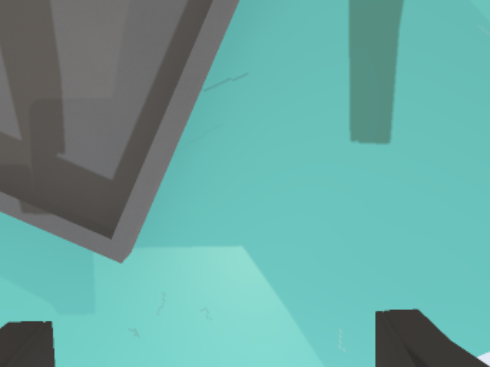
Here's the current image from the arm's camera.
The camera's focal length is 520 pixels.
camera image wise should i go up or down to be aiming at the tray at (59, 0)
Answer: up
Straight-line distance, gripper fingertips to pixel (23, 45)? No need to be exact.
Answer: 4 inches
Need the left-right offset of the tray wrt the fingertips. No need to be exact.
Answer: left 2 inches
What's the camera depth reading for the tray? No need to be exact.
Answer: 6 inches
